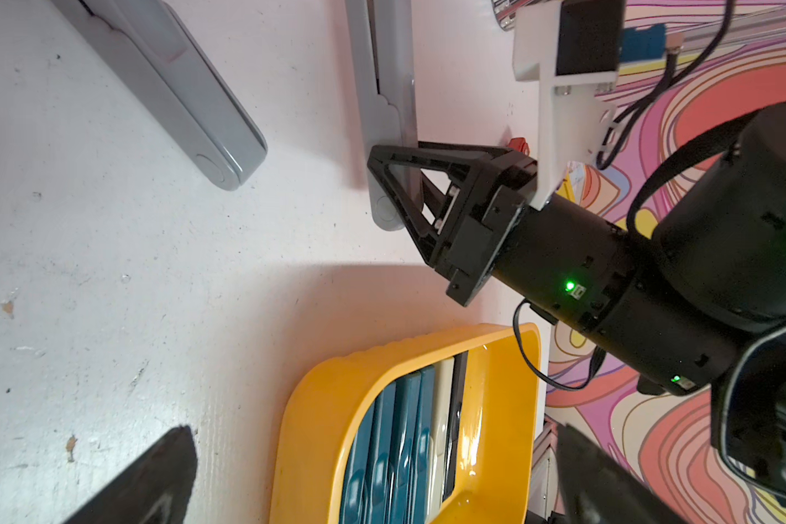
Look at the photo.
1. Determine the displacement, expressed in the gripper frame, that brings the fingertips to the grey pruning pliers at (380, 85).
Go 0.007 meters to the right, 0.062 meters up and 0.200 meters forward.
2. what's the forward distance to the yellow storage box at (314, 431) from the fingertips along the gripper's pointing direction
Approximately 0.074 meters.
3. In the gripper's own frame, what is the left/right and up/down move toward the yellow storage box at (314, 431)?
The sideways and vertical offset from the gripper's axis to the yellow storage box at (314, 431) is 0.030 meters to the left and 0.091 meters down.
